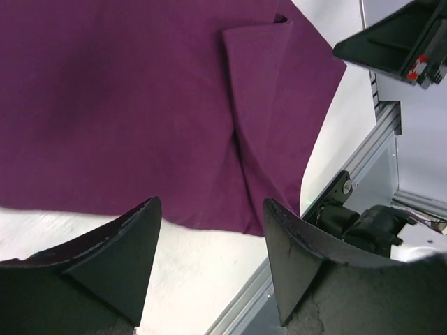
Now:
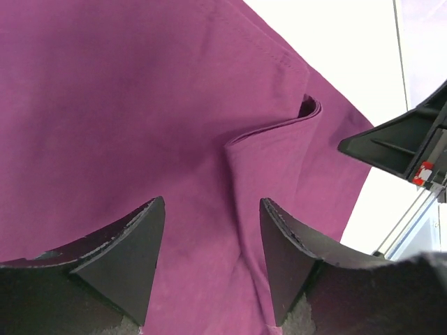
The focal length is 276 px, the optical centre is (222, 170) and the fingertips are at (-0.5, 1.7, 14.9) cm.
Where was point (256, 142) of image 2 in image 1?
[246, 33]
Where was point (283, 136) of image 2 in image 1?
[266, 34]
